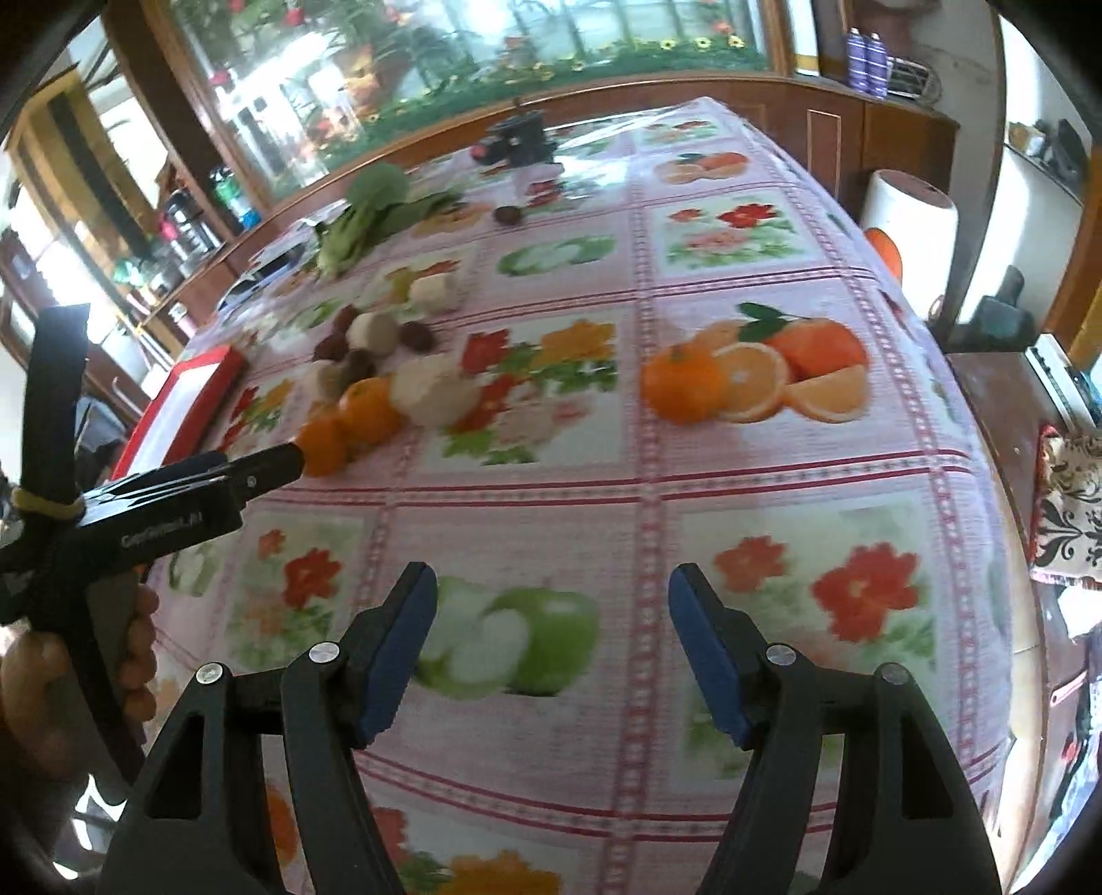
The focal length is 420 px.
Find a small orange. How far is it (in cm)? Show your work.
Position in the image: (682, 380)
Endpoints: (665, 350), (702, 420)
Apparent size = sqrt((702 - 665)^2 + (420 - 350)^2) = 79 px
Actual size: about 3.1 cm
Depth = focal length * actual size / apparent size = 420 * 3.1 / 79 = 16.5 cm
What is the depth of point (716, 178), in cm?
27.0
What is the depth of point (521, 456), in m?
0.186
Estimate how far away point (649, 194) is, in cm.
28.5
